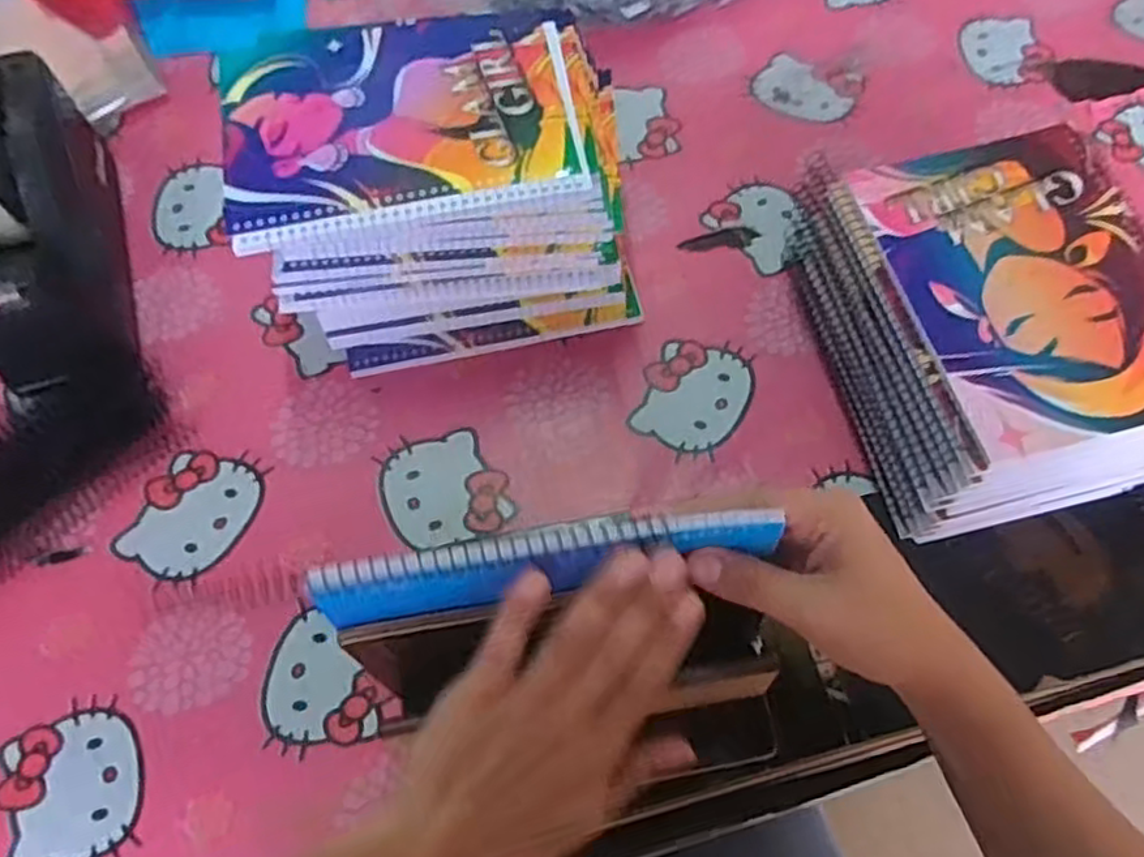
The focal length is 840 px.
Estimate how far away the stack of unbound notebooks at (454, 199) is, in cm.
53.4
